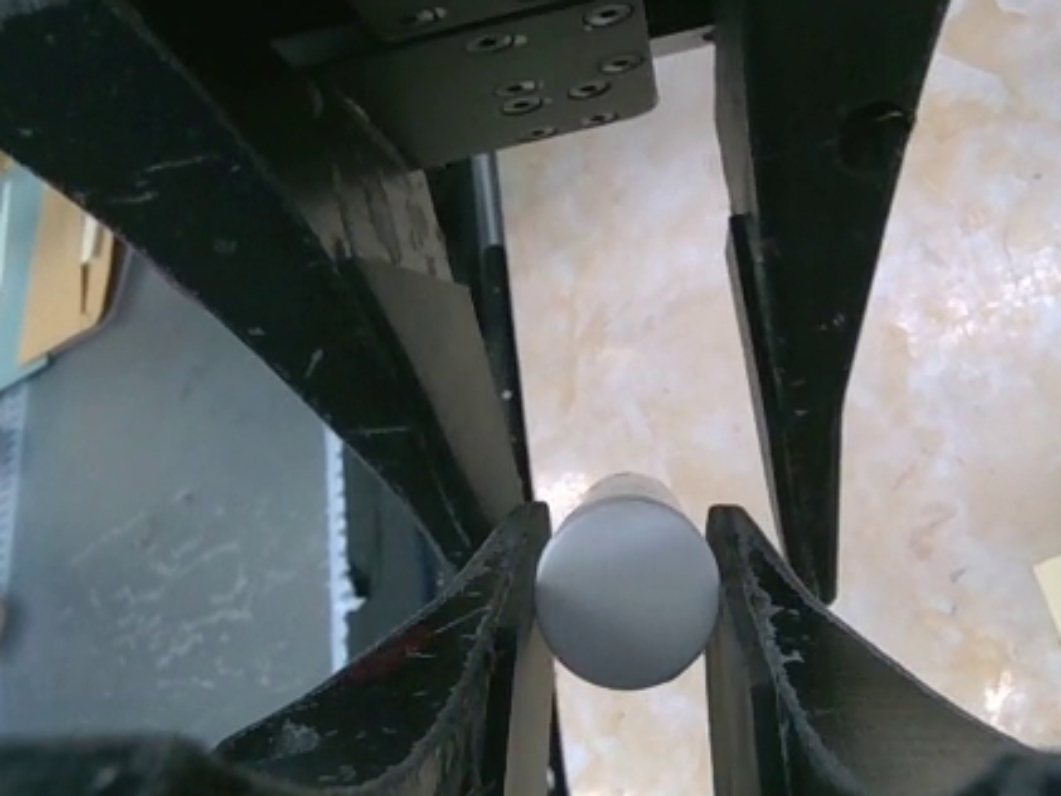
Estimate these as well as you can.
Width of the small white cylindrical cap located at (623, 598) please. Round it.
2cm
